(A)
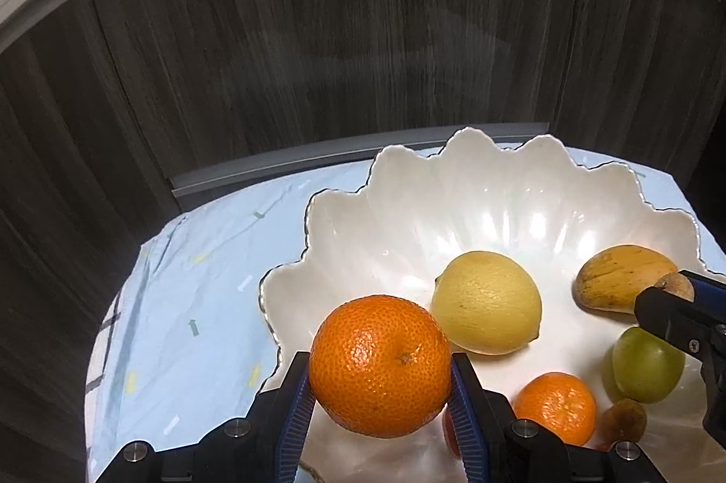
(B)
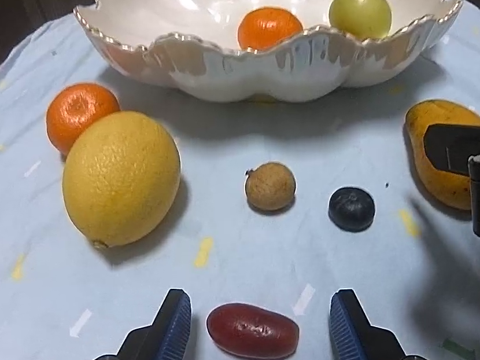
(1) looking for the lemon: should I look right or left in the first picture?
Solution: right
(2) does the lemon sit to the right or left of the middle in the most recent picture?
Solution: left
